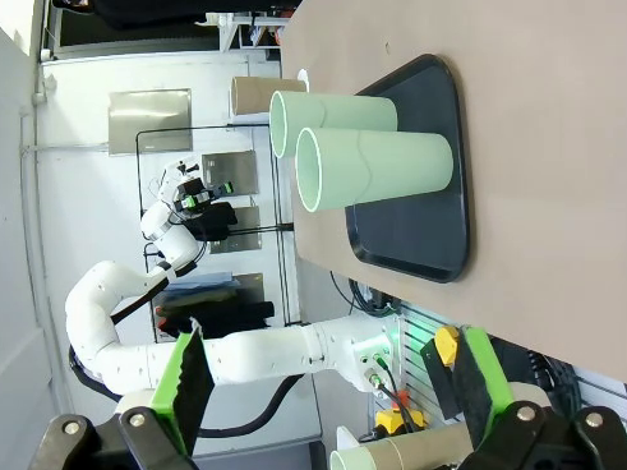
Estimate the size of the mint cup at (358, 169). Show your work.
Actual size ~ 17.2 cm
Edges: (296, 169), (452, 169)
Size in pixels = 452 - 296 = 156 px
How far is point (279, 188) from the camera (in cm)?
436.5
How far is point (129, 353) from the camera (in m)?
0.875
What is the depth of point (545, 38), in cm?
34.1
